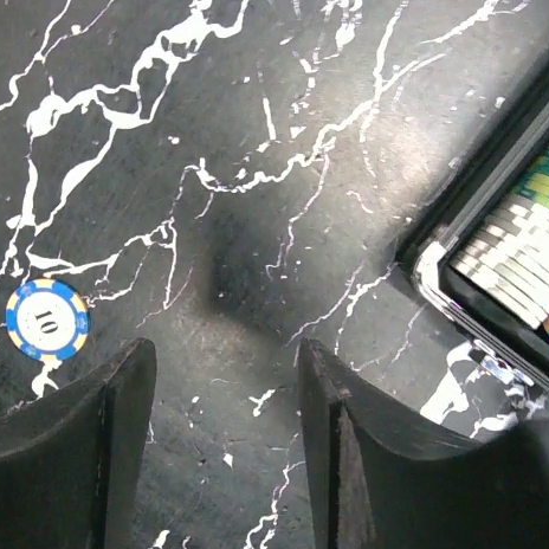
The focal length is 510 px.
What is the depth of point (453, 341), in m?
0.231
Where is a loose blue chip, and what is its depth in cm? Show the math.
Position in the image: (46, 320)
Endpoints: (17, 289), (79, 351)
Size in pixels = √((79 - 17)² + (351 - 289)²) = 88 px
Actual size ≈ 4.1 cm
Depth = focal length · actual size / size in pixels = 510 · 4.1 / 88 = 23.8 cm
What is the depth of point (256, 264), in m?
0.230
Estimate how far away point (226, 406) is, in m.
0.245
